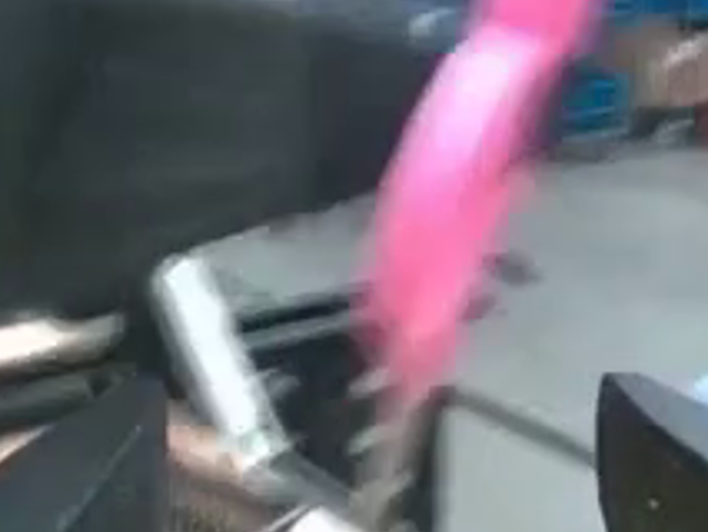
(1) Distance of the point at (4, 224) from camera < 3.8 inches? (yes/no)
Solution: No
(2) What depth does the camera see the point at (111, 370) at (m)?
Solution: Approx. 0.663 meters
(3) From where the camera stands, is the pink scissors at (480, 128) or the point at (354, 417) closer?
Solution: The pink scissors at (480, 128)
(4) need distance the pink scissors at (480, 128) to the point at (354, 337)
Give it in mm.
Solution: Approx. 611 millimeters
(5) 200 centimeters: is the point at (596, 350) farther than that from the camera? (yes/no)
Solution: Yes
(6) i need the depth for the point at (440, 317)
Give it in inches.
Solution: Approx. 5.3 inches
